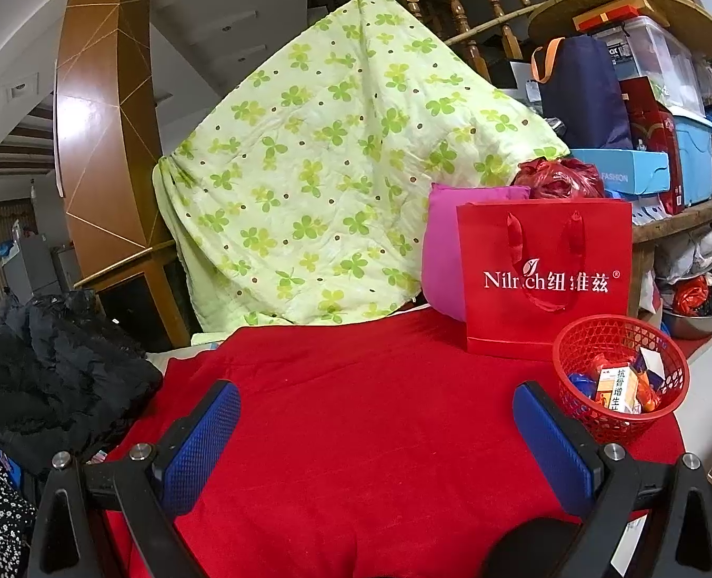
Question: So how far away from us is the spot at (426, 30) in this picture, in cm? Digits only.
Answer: 99.8

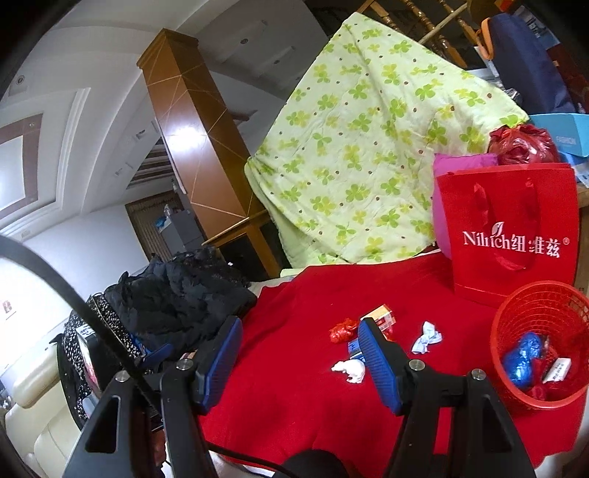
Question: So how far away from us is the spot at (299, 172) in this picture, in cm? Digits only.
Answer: 127.2

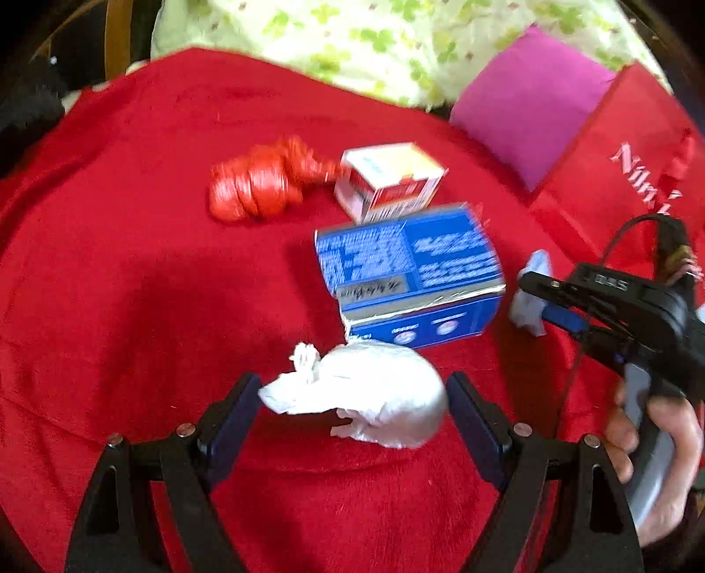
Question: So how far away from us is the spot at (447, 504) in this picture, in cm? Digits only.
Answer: 11.8

